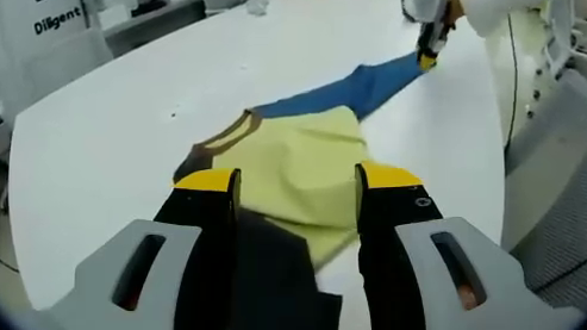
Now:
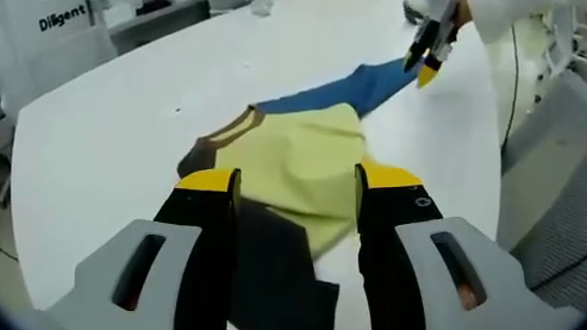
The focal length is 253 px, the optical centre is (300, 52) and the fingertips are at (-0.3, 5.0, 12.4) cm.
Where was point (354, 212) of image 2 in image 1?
[354, 216]
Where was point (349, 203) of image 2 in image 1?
[349, 210]
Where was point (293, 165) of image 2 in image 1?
[291, 173]
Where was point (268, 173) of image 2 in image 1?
[266, 181]
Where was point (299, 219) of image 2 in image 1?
[299, 230]
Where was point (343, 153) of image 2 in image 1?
[343, 159]
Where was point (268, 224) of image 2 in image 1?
[267, 234]
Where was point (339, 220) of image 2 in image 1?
[340, 231]
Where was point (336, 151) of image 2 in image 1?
[335, 158]
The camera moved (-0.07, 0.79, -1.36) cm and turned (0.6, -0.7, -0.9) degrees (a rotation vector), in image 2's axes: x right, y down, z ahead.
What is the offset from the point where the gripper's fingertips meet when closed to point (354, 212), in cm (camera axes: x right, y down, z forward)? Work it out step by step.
In image 1: (354, 216)
Lens distortion: too large to triangulate
Depth ≈ 22.9 cm
Right of the camera ≈ 5.8 cm
Down from the camera ≈ 17.2 cm
Offset = (right, down, depth) - fingertips = (5.8, 17.2, 22.9) - (-0.3, 5.0, 12.4) = (6.1, 12.2, 10.5) cm
Between the fingers? no
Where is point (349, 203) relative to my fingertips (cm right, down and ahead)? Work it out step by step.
In image 1: (349, 210)
Lens distortion: too large to triangulate
Depth ≈ 23.2 cm
Right of the camera ≈ 5.2 cm
Down from the camera ≈ 16.1 cm
Offset = (right, down, depth) - fingertips = (5.2, 16.1, 23.2) - (-0.3, 5.0, 12.4) = (5.5, 11.1, 10.8) cm
Between the fingers? no
